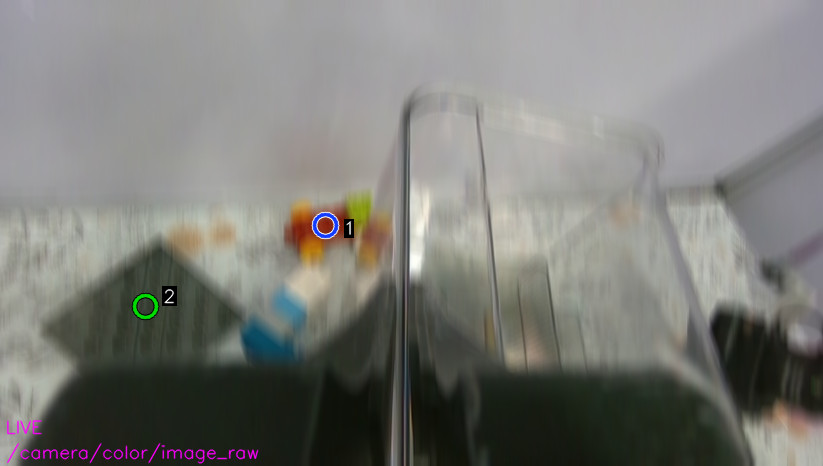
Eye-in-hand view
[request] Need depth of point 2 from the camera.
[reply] It's about 41.4 centimeters away.
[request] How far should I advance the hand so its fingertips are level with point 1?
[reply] Still 24.0 centimeters.
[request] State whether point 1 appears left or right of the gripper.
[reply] Going by the photo, left.
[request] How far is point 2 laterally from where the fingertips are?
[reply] Approximately 26.6 centimeters to the left.
